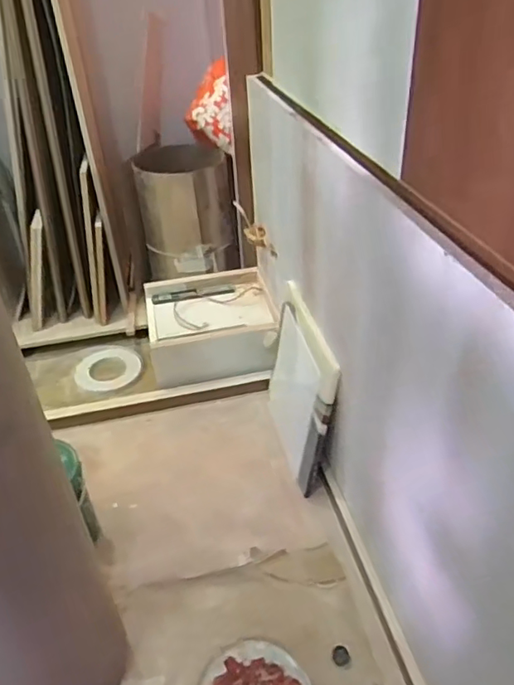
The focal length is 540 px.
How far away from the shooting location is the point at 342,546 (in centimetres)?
111.2

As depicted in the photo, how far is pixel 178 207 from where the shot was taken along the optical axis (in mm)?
2144

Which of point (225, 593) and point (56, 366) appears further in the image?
point (56, 366)

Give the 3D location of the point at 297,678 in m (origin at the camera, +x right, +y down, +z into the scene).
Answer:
(0.054, 0.449, 0.727)

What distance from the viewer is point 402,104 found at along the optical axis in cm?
68.2

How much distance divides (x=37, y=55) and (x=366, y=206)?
150.6cm

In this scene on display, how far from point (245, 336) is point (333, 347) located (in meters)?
0.475

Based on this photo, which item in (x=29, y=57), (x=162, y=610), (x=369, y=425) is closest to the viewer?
(x=369, y=425)

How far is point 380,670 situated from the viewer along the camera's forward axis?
0.927 metres

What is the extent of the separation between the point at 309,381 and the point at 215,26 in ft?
5.734

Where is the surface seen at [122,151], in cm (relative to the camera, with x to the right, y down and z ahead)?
(-61.3, -87.0, 248.0)

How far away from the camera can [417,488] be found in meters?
0.755

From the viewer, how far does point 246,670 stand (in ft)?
2.447

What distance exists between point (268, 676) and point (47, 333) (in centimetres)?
184.0

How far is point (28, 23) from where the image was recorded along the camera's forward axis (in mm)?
1708

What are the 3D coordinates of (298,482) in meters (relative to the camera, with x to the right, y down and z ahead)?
(0.095, 0.318, 1.238)

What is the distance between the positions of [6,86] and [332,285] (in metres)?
1.566

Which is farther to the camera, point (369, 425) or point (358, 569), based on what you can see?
point (358, 569)

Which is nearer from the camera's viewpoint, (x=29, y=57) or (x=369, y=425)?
(x=369, y=425)

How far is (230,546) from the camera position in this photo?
1.136 meters

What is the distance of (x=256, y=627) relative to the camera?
0.968 metres

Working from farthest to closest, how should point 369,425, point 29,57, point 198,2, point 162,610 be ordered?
point 198,2, point 29,57, point 162,610, point 369,425

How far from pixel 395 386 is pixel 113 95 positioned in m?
2.084
